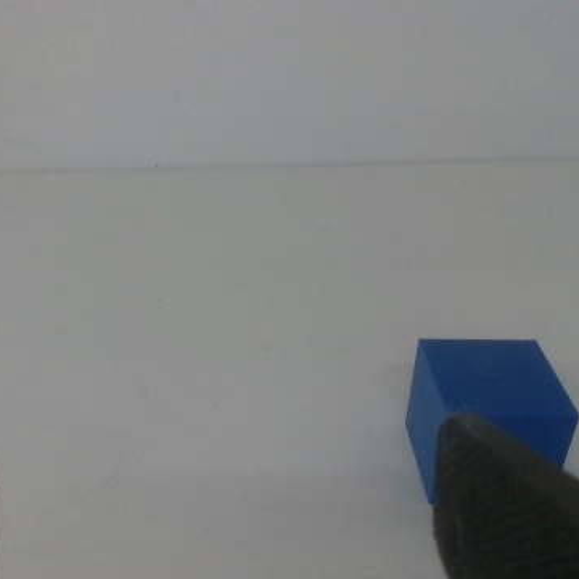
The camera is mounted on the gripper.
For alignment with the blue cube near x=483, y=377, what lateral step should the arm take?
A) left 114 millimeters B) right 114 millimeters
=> B
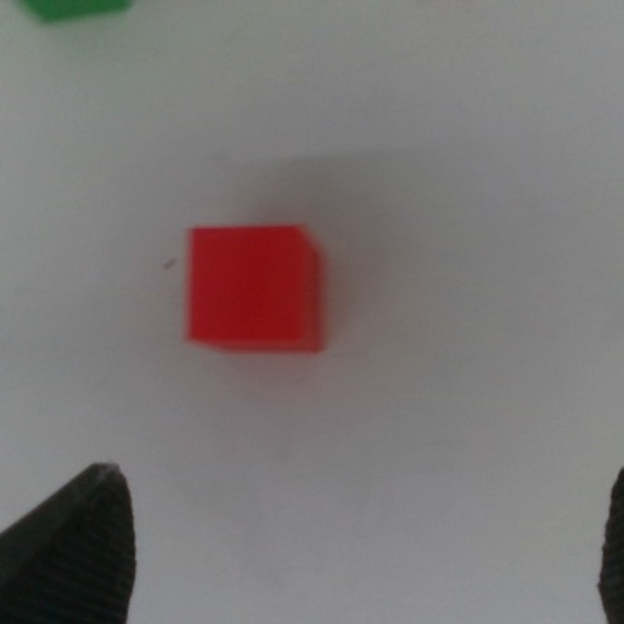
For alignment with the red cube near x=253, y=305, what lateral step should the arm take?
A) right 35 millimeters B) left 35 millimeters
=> B
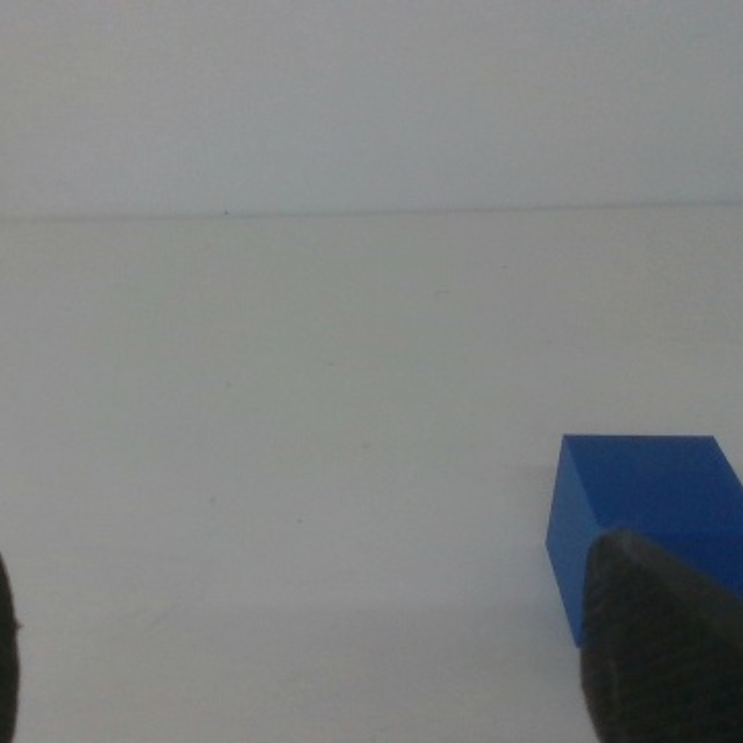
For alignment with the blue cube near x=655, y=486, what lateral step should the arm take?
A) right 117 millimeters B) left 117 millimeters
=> A
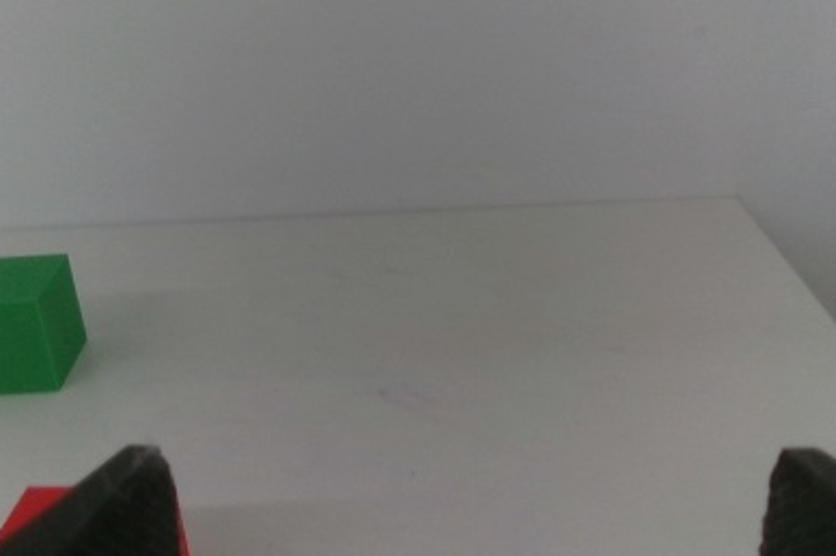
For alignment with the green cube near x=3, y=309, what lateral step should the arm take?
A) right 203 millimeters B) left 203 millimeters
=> B
